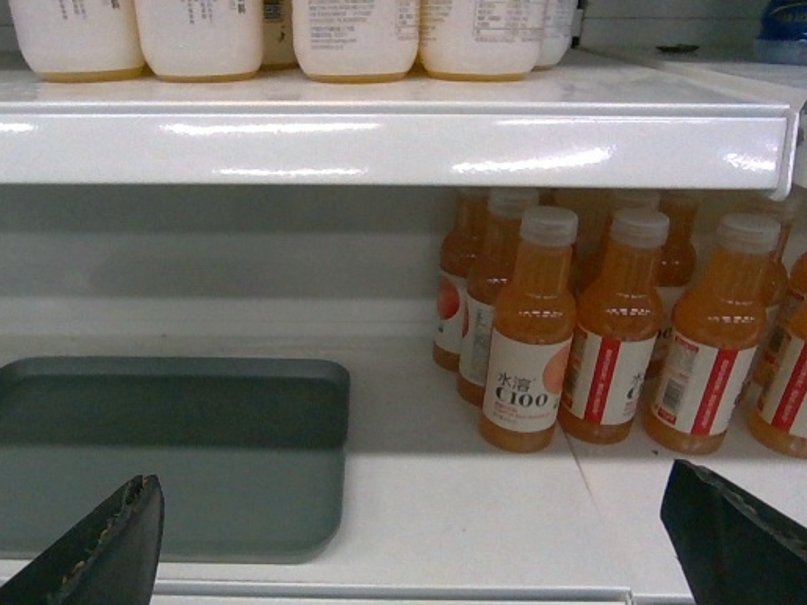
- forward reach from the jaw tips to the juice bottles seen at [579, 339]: 14.5 in.
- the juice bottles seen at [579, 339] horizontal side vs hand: Right.
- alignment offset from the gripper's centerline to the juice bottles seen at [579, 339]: 6.5 in right, then 6.8 in down.
